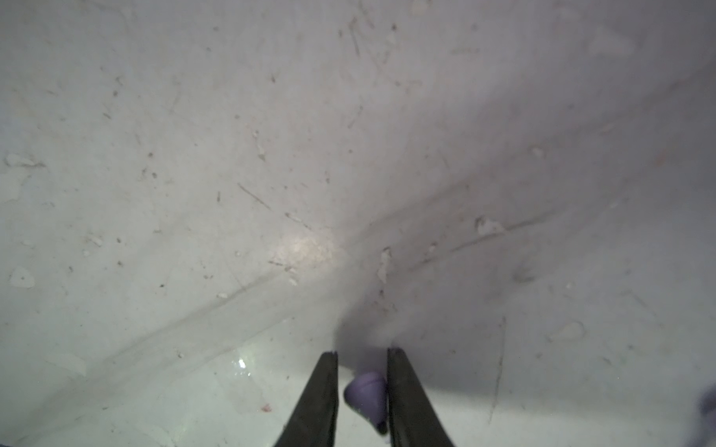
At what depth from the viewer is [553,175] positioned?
6.8 cm

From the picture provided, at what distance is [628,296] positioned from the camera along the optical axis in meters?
0.075

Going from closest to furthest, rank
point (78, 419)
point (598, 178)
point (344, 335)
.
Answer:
point (598, 178) → point (344, 335) → point (78, 419)

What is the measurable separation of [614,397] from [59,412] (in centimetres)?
26.9

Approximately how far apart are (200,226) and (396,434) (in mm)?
90

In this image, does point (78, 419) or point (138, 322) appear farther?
point (78, 419)

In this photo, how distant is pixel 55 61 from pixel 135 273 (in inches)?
2.88

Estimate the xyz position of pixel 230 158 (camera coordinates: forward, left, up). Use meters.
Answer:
(0.084, 0.041, 0.020)

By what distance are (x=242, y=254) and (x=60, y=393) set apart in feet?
0.512

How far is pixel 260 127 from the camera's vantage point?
79 millimetres

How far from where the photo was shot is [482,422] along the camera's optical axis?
10.0 centimetres

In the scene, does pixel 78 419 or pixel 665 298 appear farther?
pixel 78 419

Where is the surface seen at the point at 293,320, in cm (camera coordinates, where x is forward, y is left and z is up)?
(10.1, 2.4, -3.4)

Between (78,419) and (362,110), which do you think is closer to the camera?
(362,110)

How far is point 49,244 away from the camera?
0.372 ft

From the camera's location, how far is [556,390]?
8.9 centimetres

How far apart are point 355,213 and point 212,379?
10.1 centimetres

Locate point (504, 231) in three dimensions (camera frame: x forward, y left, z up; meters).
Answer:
(0.075, -0.042, -0.002)

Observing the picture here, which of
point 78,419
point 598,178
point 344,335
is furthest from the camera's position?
point 78,419

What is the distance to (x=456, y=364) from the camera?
0.093 m

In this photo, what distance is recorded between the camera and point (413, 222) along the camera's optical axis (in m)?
0.080

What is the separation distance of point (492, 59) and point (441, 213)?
38 mm

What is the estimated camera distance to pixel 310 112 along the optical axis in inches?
2.93
